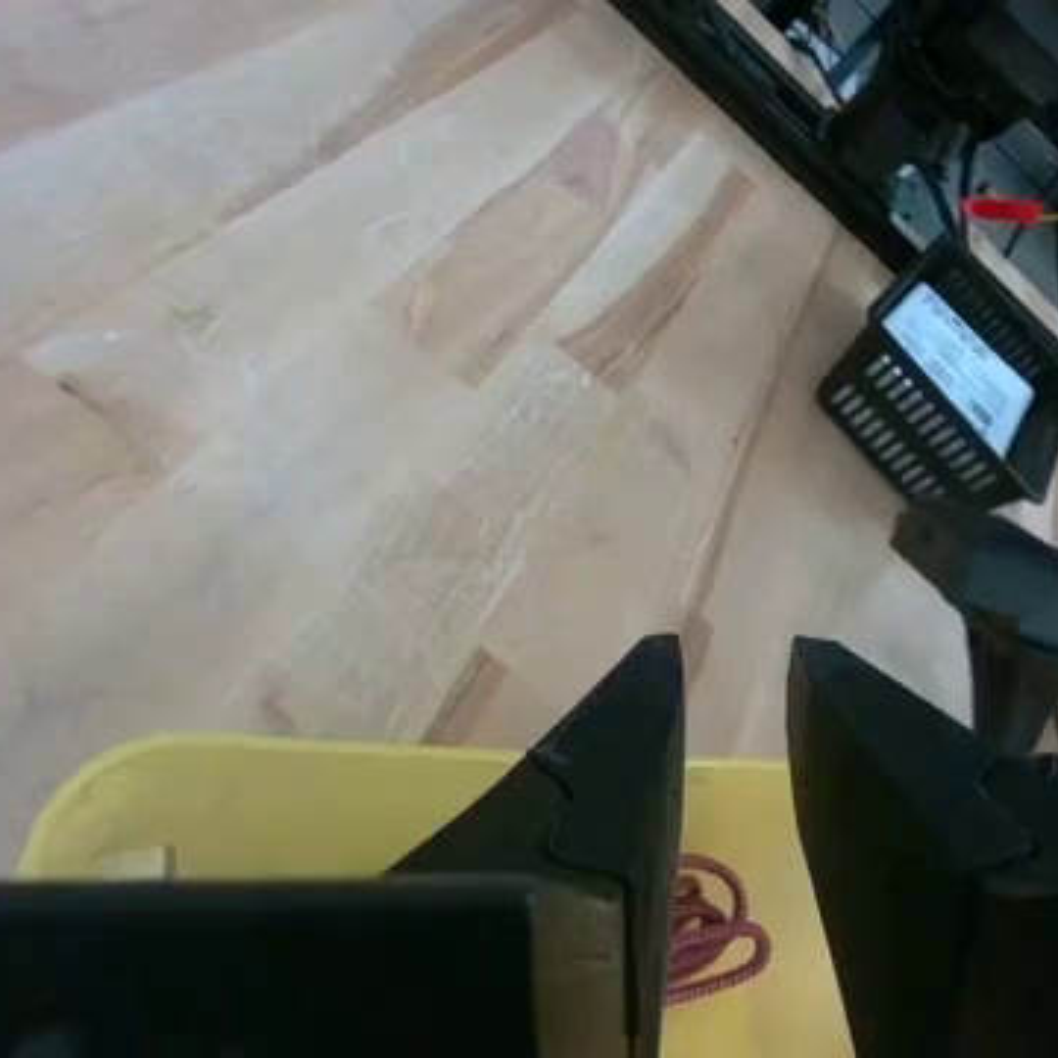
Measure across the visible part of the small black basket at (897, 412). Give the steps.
Physical size: about 11.3 cm
Opposite edges: (873, 309), (1048, 483)
Apparent size = sqrt((1048 - 873)^2 + (483 - 309)^2) = 247 px
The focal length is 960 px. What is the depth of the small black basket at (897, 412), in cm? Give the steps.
Distance from the camera = focal length * physical size / apparent size = 960 * 11.3 / 247 = 43.9 cm
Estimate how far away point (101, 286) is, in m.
0.25
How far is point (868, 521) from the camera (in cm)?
42.5
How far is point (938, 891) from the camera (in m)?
0.07
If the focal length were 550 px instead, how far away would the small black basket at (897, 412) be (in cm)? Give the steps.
Distance from the camera = focal length * physical size / apparent size = 550 * 11.3 / 247 = 25.2 cm
